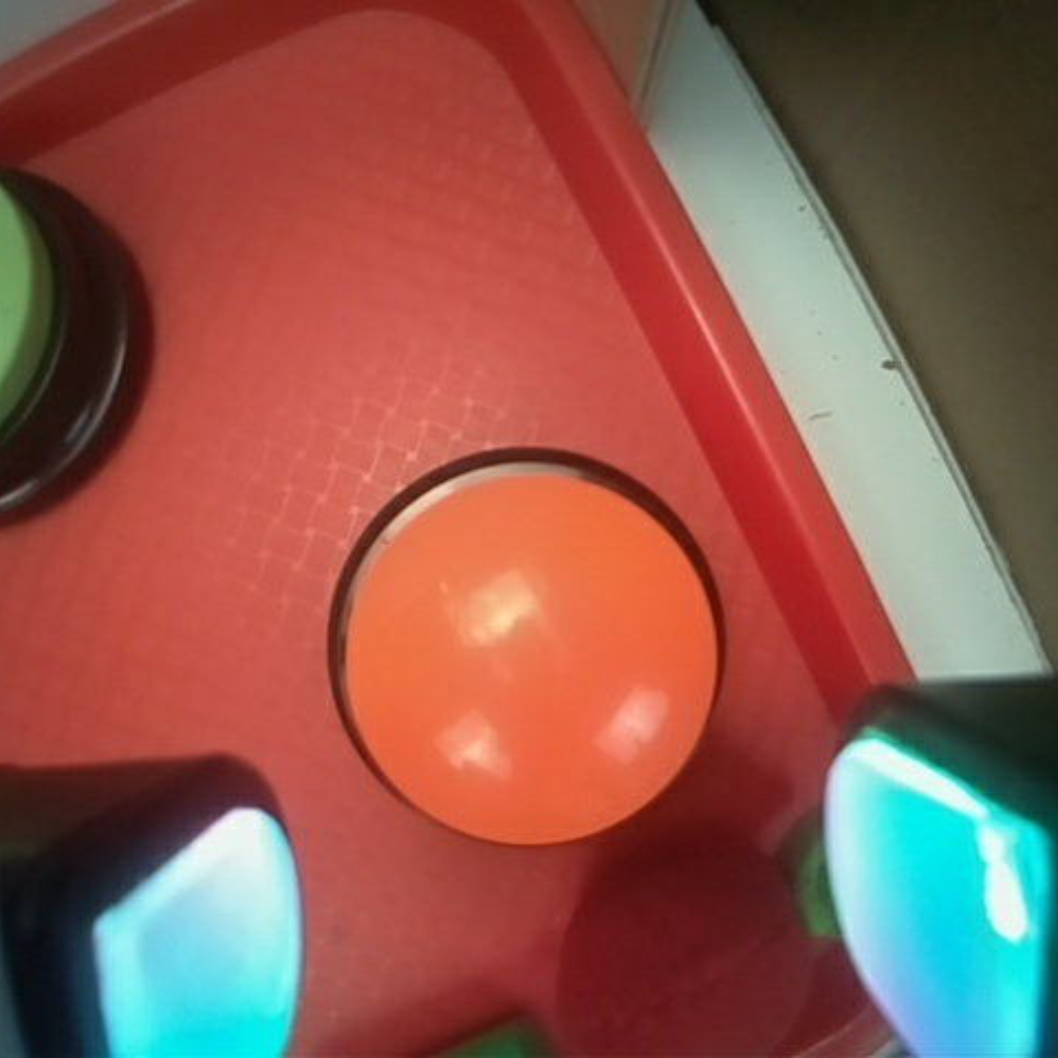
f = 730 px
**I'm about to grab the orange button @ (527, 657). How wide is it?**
Approximately 7.6 centimeters.

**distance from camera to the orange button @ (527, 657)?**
Close to 13.4 centimeters.

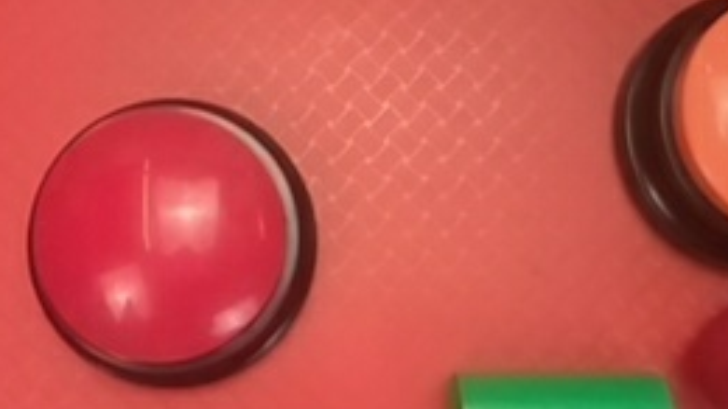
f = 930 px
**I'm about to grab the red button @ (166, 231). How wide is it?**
Approximately 8.1 centimeters.

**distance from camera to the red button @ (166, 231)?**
Close to 25.6 centimeters.

